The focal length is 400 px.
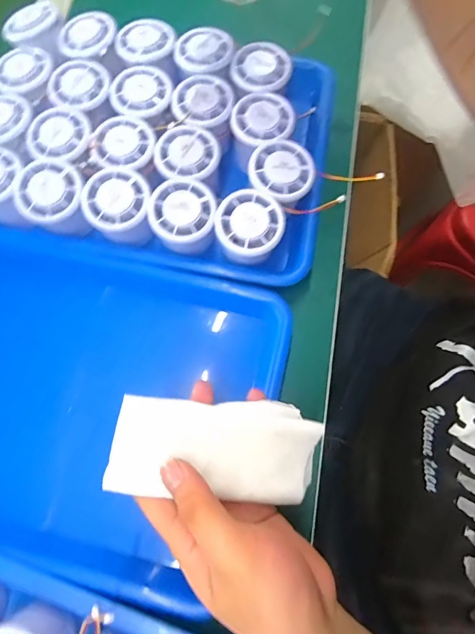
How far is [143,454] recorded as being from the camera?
0.245m

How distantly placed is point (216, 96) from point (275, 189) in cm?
10.8

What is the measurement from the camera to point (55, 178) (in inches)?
13.25

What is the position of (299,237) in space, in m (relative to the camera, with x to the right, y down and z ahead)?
(0.057, -0.073, 0.367)

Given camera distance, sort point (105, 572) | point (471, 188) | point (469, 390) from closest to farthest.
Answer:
point (105, 572), point (469, 390), point (471, 188)

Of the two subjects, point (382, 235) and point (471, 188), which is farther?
point (382, 235)

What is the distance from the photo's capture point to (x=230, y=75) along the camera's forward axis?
0.373 meters

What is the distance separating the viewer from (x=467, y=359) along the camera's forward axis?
0.358 meters

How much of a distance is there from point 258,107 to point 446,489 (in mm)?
359

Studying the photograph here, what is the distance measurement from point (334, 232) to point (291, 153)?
112 millimetres

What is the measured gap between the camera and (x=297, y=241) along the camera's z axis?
0.366m

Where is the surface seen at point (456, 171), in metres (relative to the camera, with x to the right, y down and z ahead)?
(0.383, -0.254, 0.698)

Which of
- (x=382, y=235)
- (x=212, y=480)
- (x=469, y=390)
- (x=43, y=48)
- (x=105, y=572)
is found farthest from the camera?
(x=382, y=235)

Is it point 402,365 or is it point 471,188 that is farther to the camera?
point 471,188

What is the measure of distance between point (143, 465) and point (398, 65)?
81.6 cm

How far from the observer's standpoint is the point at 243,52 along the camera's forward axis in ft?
1.235

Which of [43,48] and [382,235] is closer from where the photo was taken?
[43,48]

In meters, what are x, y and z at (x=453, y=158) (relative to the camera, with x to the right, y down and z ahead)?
(0.371, -0.272, 0.687)

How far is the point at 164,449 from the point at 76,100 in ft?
1.038

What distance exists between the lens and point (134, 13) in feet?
1.769

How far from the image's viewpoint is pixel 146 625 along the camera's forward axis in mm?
280

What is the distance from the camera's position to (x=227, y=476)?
10.43 inches

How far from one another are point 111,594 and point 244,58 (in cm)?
46.1
